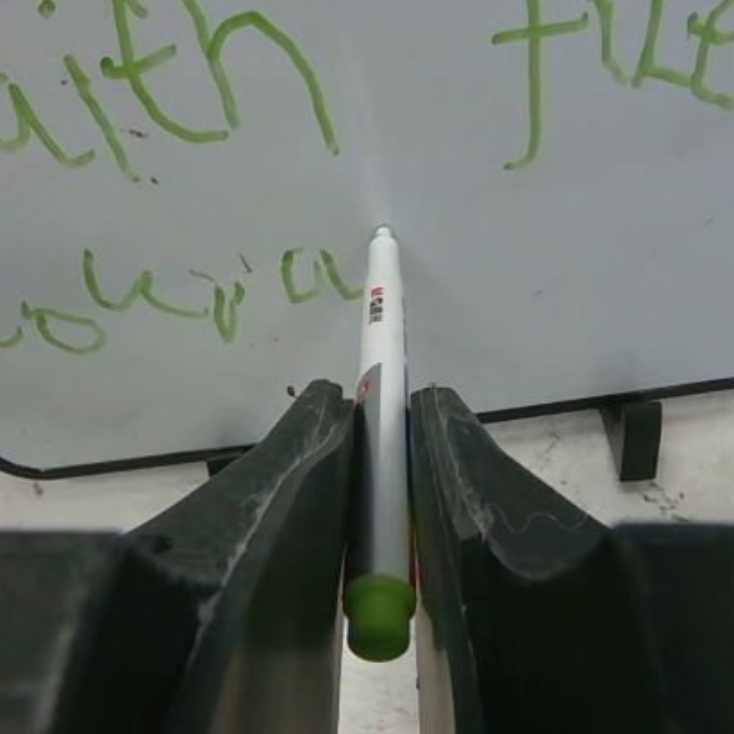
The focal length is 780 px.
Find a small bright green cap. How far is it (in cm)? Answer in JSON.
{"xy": [377, 595], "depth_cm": 9.5}
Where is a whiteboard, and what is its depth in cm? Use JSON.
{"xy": [120, 83], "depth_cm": 18.3}
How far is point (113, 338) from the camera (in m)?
0.235
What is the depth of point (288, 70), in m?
0.184
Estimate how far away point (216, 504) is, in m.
0.085
